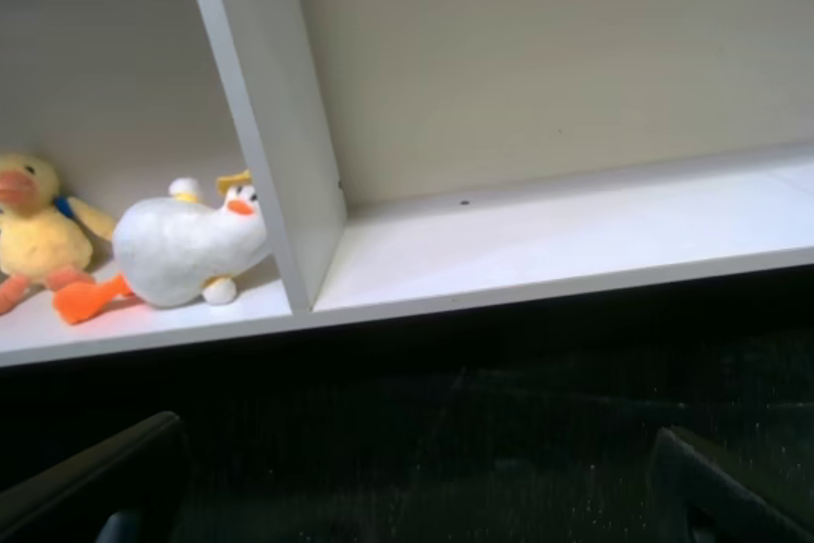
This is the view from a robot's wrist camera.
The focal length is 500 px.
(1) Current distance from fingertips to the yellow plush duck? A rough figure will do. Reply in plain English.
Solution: I'd put it at 444 millimeters.
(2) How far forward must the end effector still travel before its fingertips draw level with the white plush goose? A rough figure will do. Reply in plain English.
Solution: About 218 millimeters, forward only.
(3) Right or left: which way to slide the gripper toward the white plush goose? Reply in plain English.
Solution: For the white plush goose, it's left.
